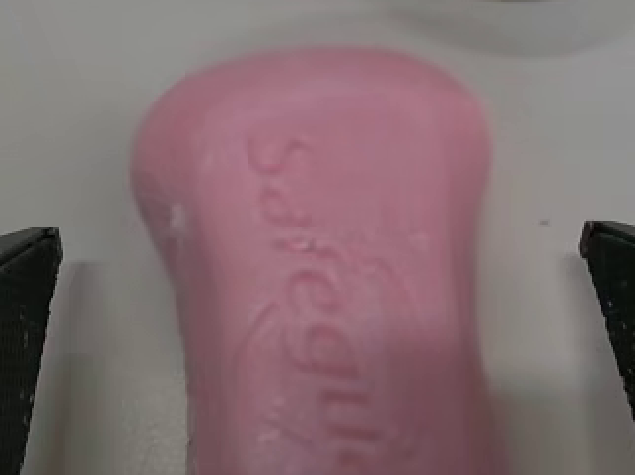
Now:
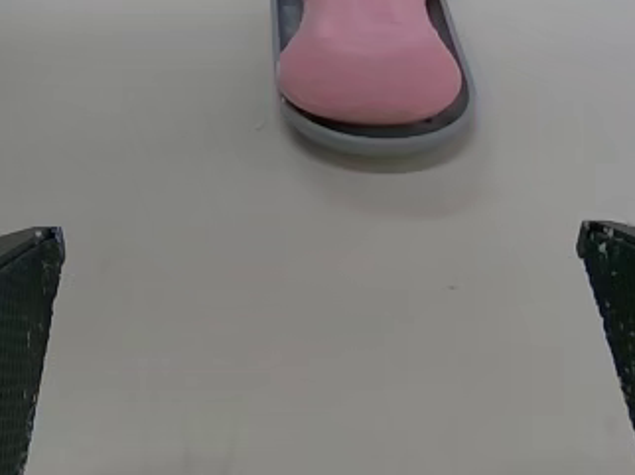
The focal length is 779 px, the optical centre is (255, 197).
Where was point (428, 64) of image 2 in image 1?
moved
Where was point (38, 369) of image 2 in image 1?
on the gripper
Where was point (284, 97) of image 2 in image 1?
moved
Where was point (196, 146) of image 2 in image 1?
out of view
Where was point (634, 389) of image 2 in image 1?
on the gripper
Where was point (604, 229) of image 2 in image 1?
on the gripper
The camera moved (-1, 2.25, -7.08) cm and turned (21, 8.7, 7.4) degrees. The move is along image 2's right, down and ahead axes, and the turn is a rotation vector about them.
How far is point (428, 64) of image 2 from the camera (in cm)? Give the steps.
Same point in image 1: it moved, so can't triangulate
Estimated depth ≈ 20.3 cm
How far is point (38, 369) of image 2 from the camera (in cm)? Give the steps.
Same point in image 1: it moves with the camera, so can't triangulate
Estimated depth ≈ 9.4 cm
